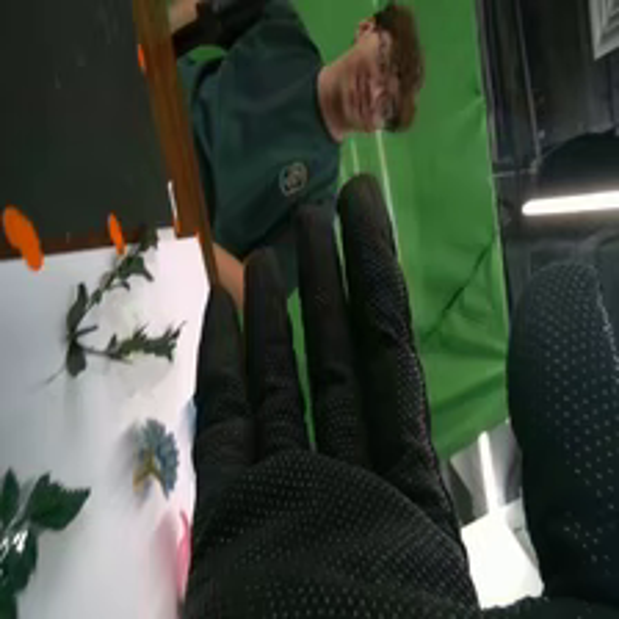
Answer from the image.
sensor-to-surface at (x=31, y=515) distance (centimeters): 15
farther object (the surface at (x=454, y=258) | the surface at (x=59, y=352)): surface at (x=454, y=258)
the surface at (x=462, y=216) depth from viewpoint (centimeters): 130
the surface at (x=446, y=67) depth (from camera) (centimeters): 129
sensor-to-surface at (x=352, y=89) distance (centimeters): 81
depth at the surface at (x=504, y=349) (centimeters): 129
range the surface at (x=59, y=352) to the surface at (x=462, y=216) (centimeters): 138
